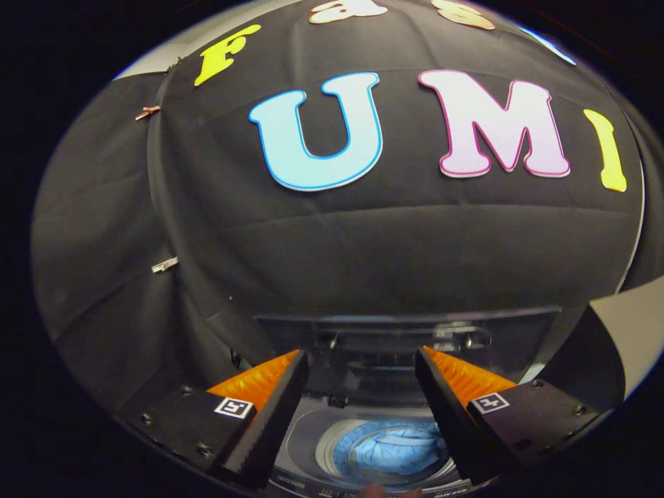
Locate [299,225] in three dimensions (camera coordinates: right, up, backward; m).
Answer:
(-0.079, 0.067, -0.548)

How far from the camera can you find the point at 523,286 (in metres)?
0.42

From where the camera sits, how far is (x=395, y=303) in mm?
548

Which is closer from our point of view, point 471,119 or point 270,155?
point 471,119

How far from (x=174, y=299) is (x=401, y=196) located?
2.870 ft

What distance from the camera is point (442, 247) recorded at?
1.527ft

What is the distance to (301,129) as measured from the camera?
464 millimetres

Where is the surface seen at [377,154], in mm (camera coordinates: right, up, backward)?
(92, 233, -440)

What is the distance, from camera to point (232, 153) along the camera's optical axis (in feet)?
1.76

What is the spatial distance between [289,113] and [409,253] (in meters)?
0.49

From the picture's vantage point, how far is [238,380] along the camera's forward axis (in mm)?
96

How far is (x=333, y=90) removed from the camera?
16.04 inches

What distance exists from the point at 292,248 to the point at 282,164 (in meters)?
0.24

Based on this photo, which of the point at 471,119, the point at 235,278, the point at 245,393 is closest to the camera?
the point at 245,393

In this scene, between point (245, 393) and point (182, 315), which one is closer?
point (245, 393)

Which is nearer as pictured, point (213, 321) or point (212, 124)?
point (212, 124)

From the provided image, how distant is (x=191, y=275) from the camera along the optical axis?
740 millimetres

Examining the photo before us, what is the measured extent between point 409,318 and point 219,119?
0.74 m

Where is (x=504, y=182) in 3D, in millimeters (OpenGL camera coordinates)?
(371, 176, -373)

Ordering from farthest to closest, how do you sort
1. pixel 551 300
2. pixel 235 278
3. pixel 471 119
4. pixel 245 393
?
pixel 235 278 → pixel 551 300 → pixel 471 119 → pixel 245 393

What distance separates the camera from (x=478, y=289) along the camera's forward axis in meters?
0.47

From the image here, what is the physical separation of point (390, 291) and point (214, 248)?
0.56 metres

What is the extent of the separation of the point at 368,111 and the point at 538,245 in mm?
545
